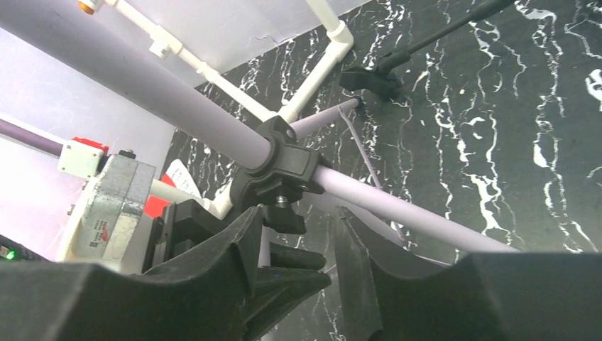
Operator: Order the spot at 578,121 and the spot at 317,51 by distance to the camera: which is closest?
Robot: spot at 578,121
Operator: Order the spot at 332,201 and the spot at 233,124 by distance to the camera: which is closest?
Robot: spot at 233,124
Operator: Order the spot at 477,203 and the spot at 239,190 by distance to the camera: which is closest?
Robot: spot at 239,190
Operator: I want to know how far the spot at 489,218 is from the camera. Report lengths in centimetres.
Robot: 31.3
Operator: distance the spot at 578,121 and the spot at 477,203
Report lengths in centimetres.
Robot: 12.3
